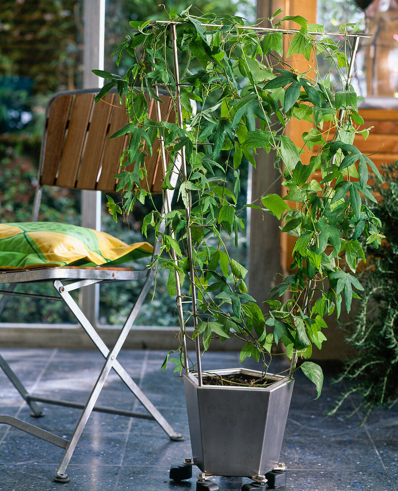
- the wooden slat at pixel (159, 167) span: 0.23 m
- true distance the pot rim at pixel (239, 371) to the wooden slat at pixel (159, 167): 0.52 m
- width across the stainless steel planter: 0.23 m
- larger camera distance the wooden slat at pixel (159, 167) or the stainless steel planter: The wooden slat
